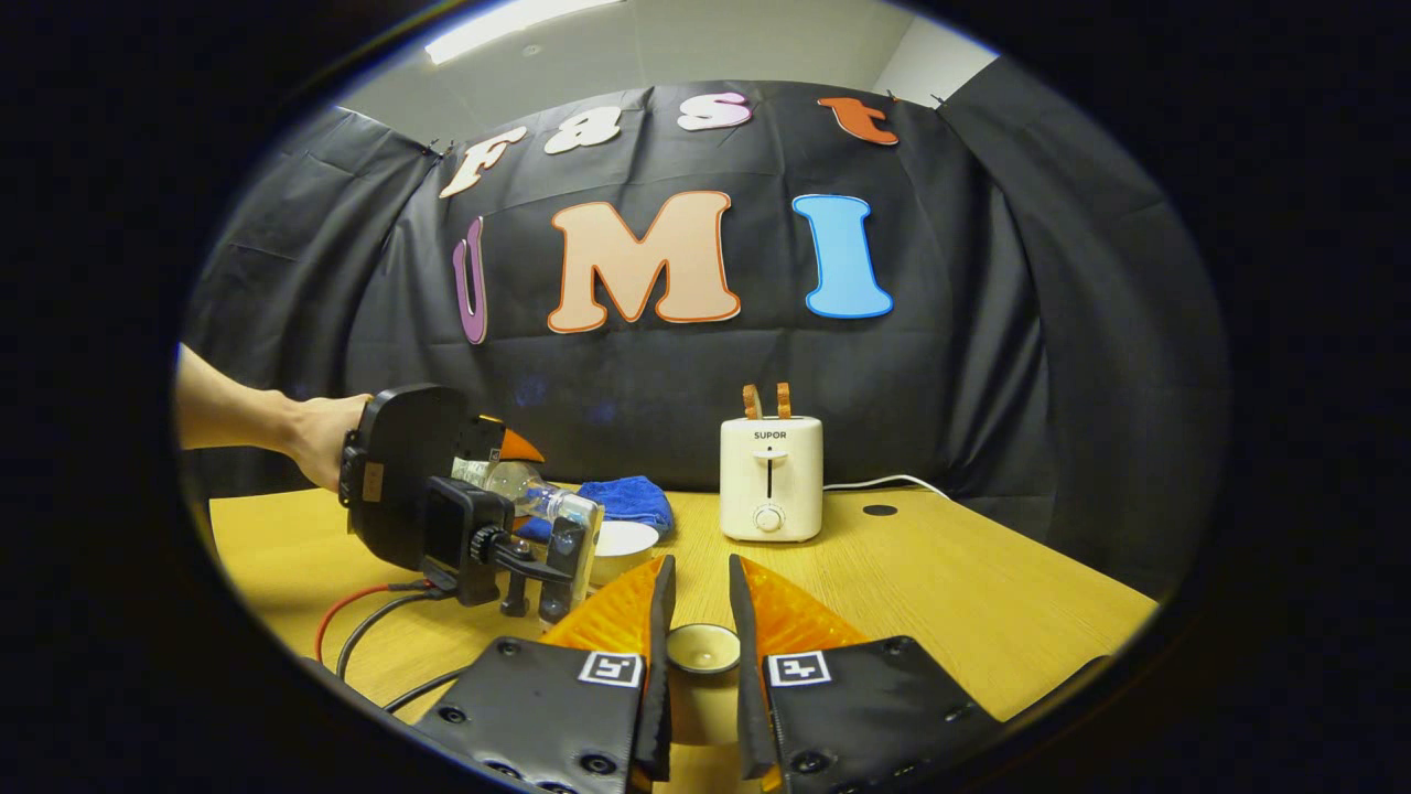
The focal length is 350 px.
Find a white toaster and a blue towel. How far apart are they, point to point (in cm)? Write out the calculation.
White toaster: pixel (772, 448), depth ≈ 40.1 cm
Blue towel: pixel (629, 497), depth ≈ 50.3 cm
Offset across the image ≈ 21.7 cm
Depth offset = 50.3 − 40.1 = 10.2 cm
Straight-line distance = √(offset across the image² + depth offset²) = √(21.7² + 10.2²) = 24.0 cm
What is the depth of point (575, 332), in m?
0.656
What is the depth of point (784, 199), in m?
0.602
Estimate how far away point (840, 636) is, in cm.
7.4
